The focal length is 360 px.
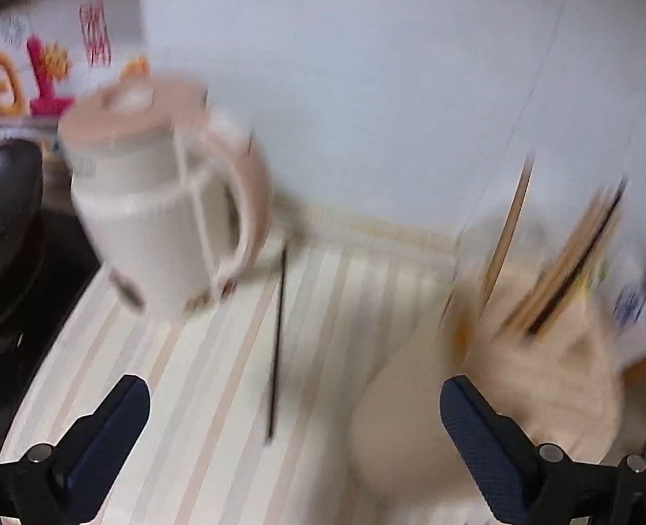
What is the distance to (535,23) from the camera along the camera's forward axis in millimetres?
198

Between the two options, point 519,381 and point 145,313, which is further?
point 145,313

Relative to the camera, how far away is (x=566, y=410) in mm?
142

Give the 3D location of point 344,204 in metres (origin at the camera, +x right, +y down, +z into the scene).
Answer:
(0.025, -0.066, 0.401)

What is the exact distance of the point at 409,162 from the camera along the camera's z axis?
339 mm

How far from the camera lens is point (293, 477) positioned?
0.275 meters

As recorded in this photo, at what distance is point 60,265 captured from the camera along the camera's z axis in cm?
35.4

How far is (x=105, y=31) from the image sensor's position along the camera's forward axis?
0.866 ft

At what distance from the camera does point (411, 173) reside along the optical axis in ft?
1.145

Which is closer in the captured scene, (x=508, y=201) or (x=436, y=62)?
(x=436, y=62)

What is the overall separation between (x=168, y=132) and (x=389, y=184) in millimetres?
234

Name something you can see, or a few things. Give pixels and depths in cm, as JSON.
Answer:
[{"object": "cream utensil holder", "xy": [521, 391], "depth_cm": 14.6}, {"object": "single dark chopstick", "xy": [277, 339], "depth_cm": 35.6}, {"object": "striped counter", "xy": [186, 402], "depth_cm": 29.9}]

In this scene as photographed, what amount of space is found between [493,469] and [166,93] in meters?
0.283

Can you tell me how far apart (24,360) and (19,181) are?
23.1cm

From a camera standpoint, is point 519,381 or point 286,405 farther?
point 286,405

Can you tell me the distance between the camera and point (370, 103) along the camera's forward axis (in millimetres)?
300

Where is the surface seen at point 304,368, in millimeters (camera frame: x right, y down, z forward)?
(-18, 105, 342)

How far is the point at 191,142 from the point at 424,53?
200 millimetres
